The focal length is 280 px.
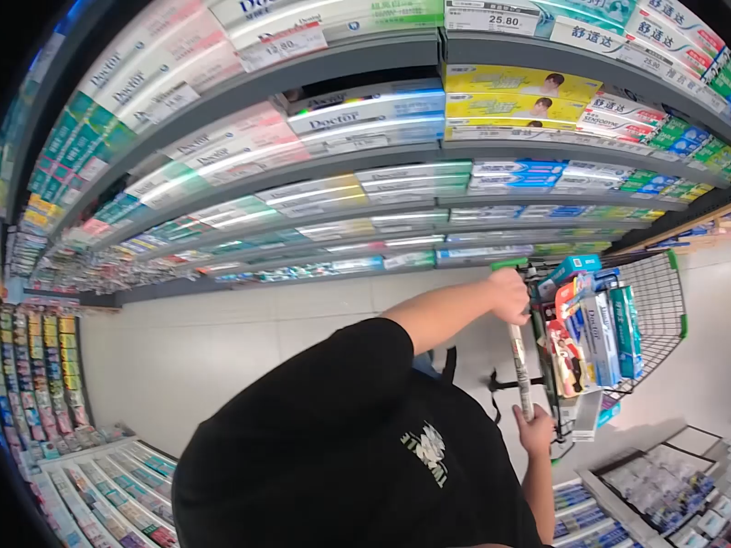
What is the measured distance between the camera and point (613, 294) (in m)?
0.491

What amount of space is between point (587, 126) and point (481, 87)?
231 millimetres

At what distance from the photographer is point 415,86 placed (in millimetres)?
326

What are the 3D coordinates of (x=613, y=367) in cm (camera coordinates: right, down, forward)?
(57.7, 22.0, 43.8)

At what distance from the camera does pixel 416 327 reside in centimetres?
32.8

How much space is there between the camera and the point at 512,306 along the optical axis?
0.488m

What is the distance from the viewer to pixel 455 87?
0.995 ft

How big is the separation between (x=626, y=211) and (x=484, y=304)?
0.822m

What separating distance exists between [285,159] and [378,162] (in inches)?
6.96

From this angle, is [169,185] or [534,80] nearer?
[534,80]

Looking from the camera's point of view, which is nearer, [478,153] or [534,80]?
[534,80]

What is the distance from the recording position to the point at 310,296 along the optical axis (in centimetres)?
166.4

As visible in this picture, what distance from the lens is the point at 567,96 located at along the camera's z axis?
0.265 metres

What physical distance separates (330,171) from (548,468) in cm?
76.0

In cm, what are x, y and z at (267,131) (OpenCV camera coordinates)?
(-15.8, -22.0, 37.7)

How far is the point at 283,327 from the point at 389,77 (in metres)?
1.545

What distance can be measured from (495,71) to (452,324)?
35.6 cm

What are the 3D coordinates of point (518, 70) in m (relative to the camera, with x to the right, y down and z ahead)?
(0.183, -0.266, 0.247)

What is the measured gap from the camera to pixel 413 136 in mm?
413

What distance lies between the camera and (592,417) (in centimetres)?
44.0
